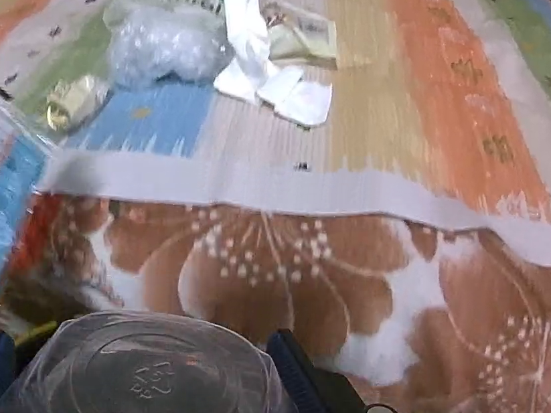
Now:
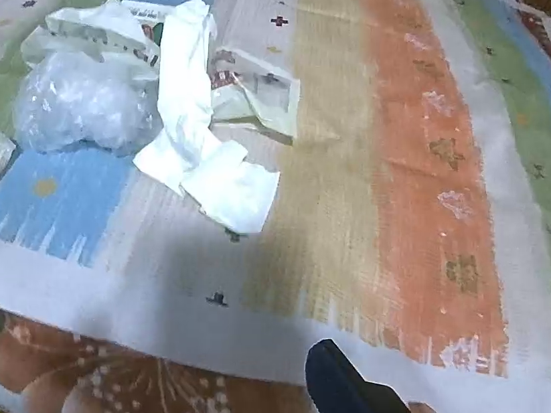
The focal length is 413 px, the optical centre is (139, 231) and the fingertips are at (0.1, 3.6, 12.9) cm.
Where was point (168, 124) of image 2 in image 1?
[239, 48]
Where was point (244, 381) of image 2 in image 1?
[338, 219]
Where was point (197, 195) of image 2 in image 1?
[271, 99]
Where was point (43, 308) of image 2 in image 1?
[155, 191]
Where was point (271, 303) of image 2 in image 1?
[346, 167]
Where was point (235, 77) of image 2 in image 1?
[284, 18]
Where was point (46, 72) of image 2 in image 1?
[134, 21]
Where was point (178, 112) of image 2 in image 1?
[245, 38]
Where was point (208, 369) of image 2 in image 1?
[306, 215]
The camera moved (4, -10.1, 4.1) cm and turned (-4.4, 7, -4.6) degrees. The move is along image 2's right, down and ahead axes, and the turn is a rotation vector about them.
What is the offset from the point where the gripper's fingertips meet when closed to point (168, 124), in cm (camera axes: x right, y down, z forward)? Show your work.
Same point in image 1: (239, 48)
Lens distortion: too large to triangulate
Estimated depth ~ 28.0 cm
Right of the camera = (x - centre x) * depth / focal length = (168 - 139) * 28.0 / 413 = 2.0 cm
Down from the camera = (y - centre y) * depth / focal length = (124 - 231) * 28.0 / 413 = -7.3 cm
Offset = (right, down, depth) - fingertips = (2.0, -7.3, 28.0) - (0.1, 3.6, 12.9) = (1.9, -10.9, 15.1) cm
Would closing now pinch that exact spot? no
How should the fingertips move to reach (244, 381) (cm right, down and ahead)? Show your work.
Same point in image 1: (338, 219)
Lens distortion: noticeable, but triangulation still works here
Corrected for the turn = (338, 219) rotated by (4.4, -7, 4.6) degrees = (281, 202)
Shift in y = 202 - 381 = -179 px
Pixels from centre = 202 - 231 = -29 px
Depth = (focal length * move down - pixels from centre * move ahead) / shift = (413 * (-10.1) - (-29) * 4.1) / (-179) = (-4171.3 - (-118.9)) / (-179) = -4052.4 / (-179) = 22.6 cm
Right of the camera ~ 6.2 cm
Down from the camera ~ 8.9 cm
Offset = (right, down, depth) - fingertips = (6.2, 8.9, 22.6) - (0.1, 3.6, 12.9) = (6.1, 5.3, 9.7) cm
Would closing now pinch that exact spot? no
